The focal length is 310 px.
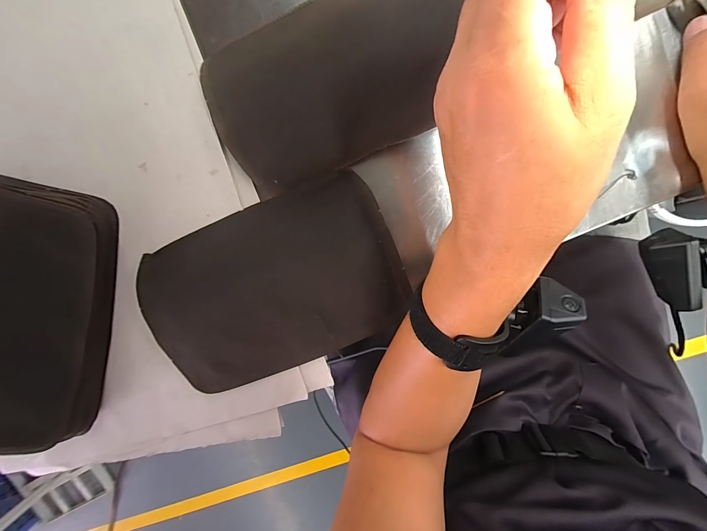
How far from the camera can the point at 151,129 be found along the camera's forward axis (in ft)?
0.901

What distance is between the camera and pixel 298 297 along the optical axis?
0.915ft

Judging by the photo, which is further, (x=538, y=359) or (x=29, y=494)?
(x=29, y=494)

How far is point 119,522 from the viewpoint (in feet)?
4.023

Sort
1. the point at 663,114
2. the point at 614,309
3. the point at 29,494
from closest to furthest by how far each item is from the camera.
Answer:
the point at 663,114 < the point at 614,309 < the point at 29,494

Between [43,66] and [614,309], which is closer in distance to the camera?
[43,66]

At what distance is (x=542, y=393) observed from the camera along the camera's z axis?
350 millimetres

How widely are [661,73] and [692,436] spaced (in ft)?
1.336

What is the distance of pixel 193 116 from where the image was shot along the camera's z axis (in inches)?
10.67

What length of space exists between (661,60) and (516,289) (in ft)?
0.838

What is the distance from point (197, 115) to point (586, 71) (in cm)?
27.8

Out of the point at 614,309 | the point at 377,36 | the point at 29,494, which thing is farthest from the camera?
the point at 29,494

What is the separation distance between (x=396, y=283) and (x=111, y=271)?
26.3 cm

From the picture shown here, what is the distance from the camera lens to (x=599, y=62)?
0.113 meters

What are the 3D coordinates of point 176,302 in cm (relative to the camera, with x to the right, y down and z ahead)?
(-15.7, 3.3, 27.4)

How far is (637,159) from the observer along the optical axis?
0.256 metres

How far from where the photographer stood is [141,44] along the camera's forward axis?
26.1cm

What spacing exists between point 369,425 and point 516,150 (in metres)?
0.251

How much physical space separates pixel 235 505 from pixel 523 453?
1.571m

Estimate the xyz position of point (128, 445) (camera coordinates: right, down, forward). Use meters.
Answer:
(-0.237, 0.190, 0.325)

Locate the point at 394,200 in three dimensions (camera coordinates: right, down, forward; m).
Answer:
(0.036, -0.057, 0.272)

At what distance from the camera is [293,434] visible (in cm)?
120.4

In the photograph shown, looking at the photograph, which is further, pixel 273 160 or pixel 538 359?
pixel 538 359
